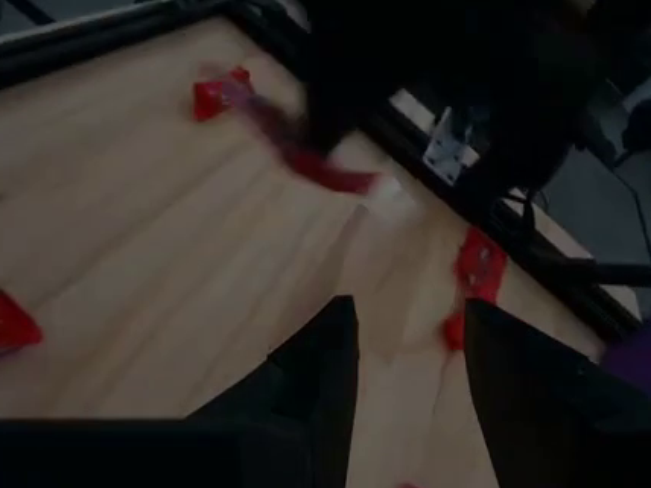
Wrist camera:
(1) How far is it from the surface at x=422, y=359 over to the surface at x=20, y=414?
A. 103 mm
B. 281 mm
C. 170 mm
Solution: B.
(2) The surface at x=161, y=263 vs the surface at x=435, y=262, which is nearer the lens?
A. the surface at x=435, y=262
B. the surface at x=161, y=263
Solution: B.
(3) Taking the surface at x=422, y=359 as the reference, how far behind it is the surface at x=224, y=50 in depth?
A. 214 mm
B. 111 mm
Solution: B.
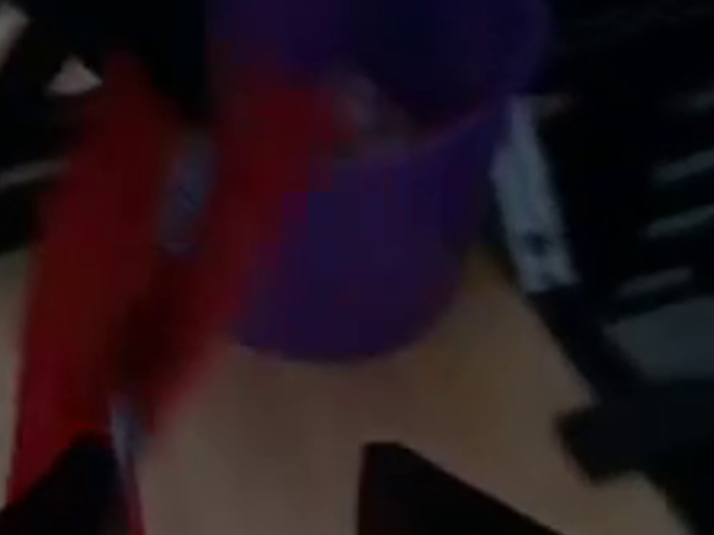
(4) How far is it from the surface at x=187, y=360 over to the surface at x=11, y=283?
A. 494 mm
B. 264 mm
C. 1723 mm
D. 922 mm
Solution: B.
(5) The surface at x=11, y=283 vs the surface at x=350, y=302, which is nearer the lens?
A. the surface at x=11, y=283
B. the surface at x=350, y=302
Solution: B.
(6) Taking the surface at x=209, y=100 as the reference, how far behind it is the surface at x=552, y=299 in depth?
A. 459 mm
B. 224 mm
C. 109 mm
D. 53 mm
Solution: B.
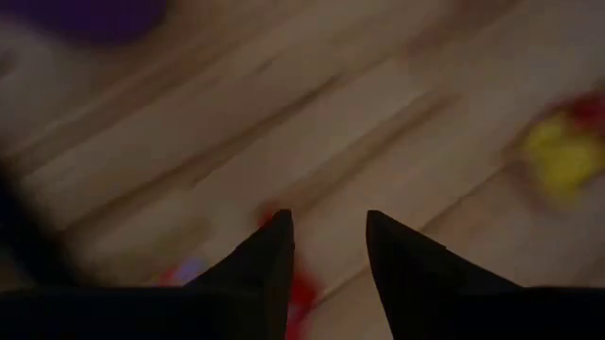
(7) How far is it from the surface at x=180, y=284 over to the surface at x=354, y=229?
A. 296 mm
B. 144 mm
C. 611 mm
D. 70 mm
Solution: B.
